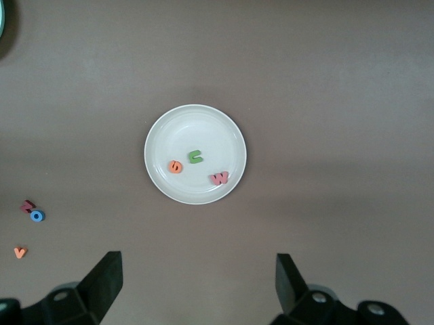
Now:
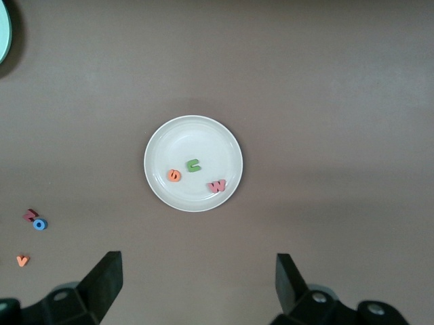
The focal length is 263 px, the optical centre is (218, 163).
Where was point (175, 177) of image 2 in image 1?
[176, 168]
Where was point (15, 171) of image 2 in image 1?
[11, 161]
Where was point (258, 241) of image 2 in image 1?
[261, 235]
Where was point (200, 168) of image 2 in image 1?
[202, 159]
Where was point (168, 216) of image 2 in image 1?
[169, 208]
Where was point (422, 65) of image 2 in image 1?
out of view
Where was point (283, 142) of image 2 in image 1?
[289, 133]
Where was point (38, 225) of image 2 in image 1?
[36, 216]
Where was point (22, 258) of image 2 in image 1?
[19, 250]
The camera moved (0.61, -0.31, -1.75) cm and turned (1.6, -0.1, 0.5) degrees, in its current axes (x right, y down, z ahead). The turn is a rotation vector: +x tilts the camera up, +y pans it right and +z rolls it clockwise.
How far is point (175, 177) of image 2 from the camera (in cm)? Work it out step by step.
In image 1: (176, 168)
Lens distortion: small
Corrected for the turn = (176, 168) rotated by (-1.6, 0.1, -0.5) degrees = (177, 176)
Disparity in x = 177 - 175 = 2 px, too small to triangulate
Estimated depth: about 54.9 cm
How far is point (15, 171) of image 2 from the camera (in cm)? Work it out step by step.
In image 1: (11, 161)
Lens distortion: small
Corrected for the turn = (11, 161) rotated by (-1.6, 0.1, -0.5) degrees = (12, 170)
Disparity in x = 12 - 15 = -3 px, too small to triangulate
Estimated depth: about 56.0 cm
